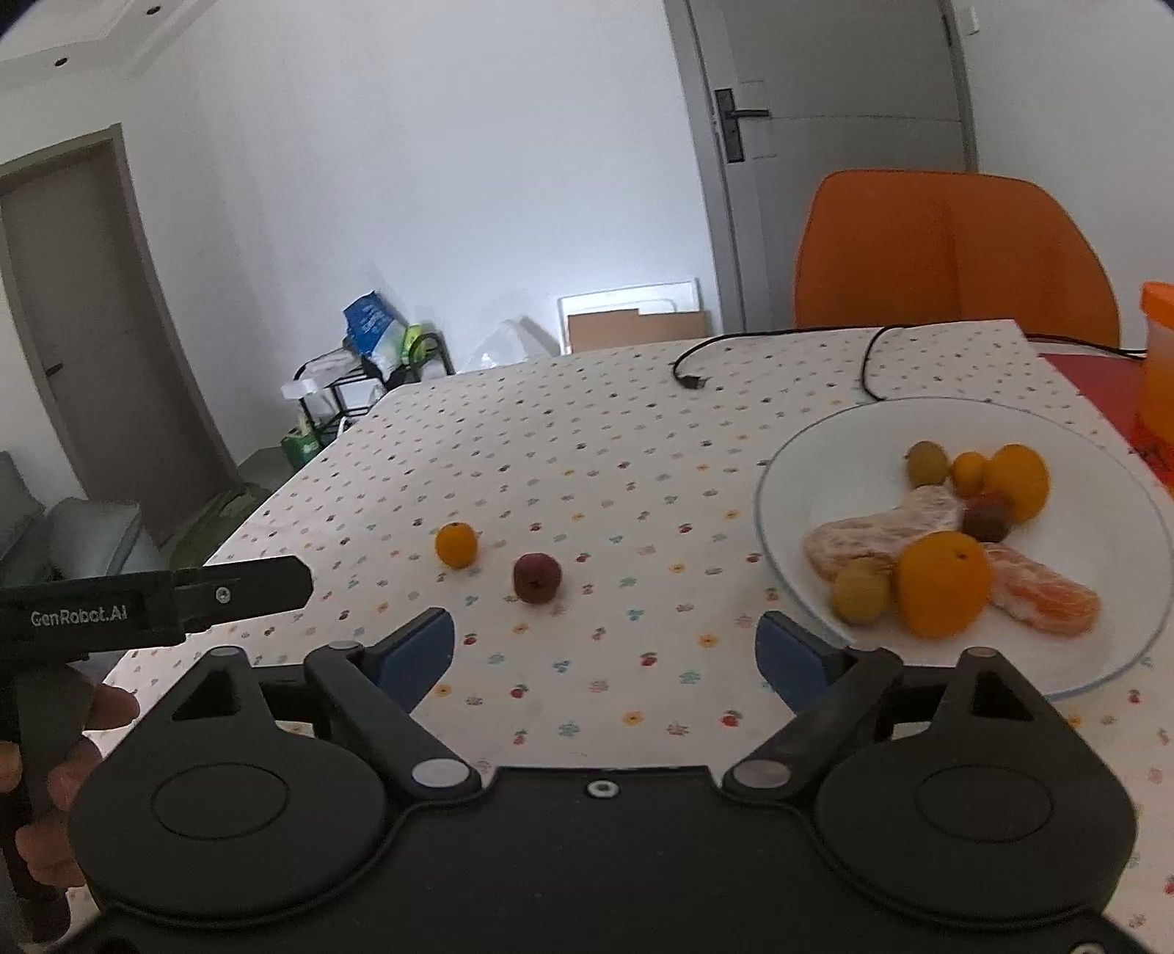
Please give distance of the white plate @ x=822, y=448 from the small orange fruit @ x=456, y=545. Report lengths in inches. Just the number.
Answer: 8.0
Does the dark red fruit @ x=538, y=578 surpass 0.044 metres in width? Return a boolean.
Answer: false
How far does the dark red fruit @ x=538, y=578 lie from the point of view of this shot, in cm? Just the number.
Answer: 25.7
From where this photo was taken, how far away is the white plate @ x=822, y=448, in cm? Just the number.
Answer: 27.1
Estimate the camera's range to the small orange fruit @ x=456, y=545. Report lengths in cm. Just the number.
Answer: 29.5
